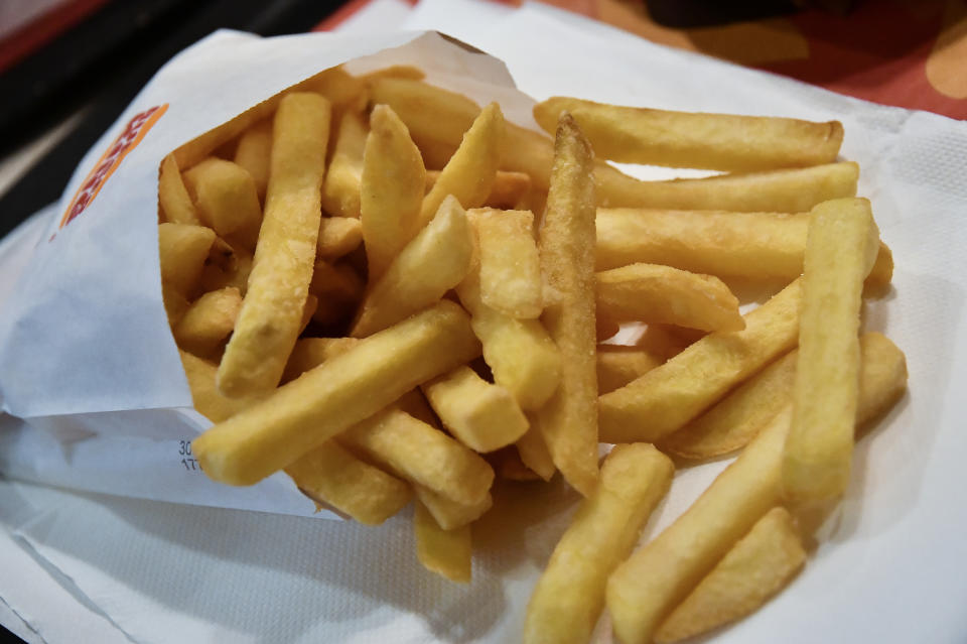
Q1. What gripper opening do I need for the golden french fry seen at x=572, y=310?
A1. Maybe 0.9 centimeters.

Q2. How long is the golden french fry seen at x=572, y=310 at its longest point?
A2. That's around 7.2 centimeters.

